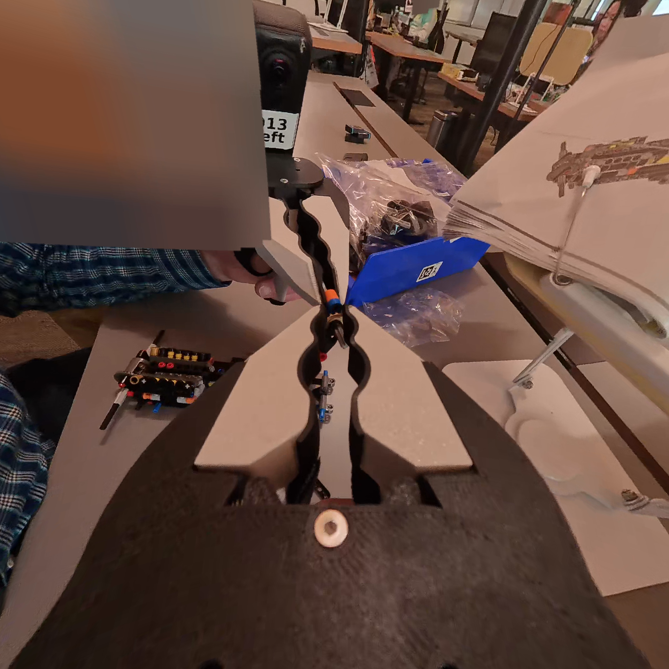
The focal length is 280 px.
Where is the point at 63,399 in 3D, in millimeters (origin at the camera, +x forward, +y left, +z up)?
(369, 356, -86)

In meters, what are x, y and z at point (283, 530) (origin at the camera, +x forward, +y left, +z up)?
(0.049, 0.009, -0.034)

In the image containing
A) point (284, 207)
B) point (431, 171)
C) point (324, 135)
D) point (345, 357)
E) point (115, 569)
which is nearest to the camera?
point (115, 569)

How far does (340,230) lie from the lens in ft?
0.618

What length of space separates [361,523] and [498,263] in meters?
0.583

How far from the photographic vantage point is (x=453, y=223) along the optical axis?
312 mm

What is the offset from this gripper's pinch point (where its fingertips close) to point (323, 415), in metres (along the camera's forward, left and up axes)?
(0.131, 0.012, -0.097)

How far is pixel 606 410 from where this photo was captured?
1.144ft

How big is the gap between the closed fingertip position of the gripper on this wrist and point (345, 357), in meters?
0.200

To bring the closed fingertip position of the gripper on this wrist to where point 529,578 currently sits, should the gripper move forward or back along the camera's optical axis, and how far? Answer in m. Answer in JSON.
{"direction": "back", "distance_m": 0.109}

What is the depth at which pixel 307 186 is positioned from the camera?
0.213m

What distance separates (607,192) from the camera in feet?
0.655

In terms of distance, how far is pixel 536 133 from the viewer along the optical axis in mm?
268

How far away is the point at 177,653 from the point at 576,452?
39.2 cm

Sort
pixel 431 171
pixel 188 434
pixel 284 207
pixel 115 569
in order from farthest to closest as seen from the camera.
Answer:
1. pixel 431 171
2. pixel 284 207
3. pixel 188 434
4. pixel 115 569

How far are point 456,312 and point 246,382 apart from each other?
1.291 ft

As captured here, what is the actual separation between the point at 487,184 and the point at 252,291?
12.08 inches

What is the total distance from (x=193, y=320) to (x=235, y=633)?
358 millimetres

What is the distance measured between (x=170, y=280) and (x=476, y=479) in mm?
338

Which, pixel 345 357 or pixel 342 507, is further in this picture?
pixel 345 357

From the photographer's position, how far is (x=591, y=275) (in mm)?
179

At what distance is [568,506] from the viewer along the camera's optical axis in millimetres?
270

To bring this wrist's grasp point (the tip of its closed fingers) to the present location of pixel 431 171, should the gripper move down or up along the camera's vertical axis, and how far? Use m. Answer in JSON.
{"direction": "up", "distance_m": 0.257}

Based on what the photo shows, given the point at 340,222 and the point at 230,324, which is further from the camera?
the point at 230,324

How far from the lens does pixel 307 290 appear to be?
0.514 feet

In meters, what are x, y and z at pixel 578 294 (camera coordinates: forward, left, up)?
(0.188, -0.164, 0.027)

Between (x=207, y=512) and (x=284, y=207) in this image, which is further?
(x=284, y=207)
